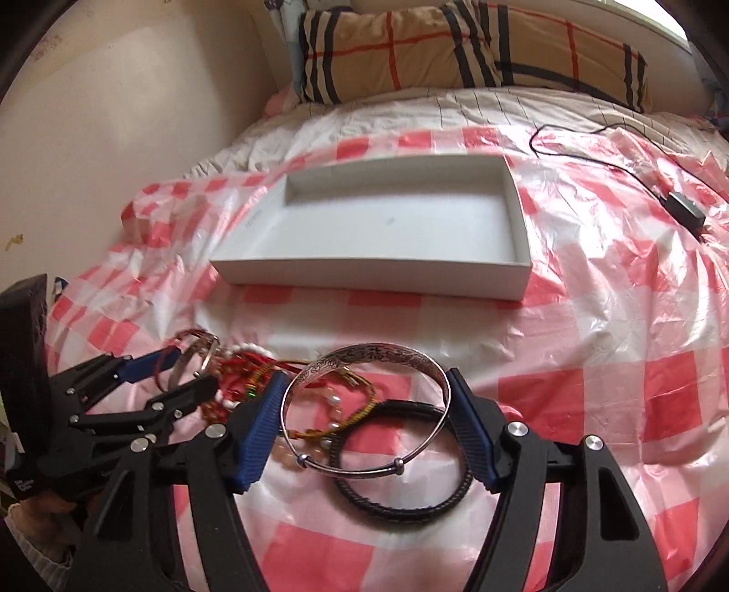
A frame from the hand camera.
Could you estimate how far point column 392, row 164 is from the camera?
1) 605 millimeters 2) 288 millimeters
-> 2) 288 millimeters
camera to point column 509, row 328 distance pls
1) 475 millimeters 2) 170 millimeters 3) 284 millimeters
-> 2) 170 millimeters
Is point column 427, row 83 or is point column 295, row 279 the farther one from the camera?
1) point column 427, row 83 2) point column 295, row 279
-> 1) point column 427, row 83
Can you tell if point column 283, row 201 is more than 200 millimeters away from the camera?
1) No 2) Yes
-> 2) Yes
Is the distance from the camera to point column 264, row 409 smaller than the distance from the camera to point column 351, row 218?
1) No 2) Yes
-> 2) Yes
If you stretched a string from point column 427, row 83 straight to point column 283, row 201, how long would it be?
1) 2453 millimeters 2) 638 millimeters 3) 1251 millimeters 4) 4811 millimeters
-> 2) 638 millimeters
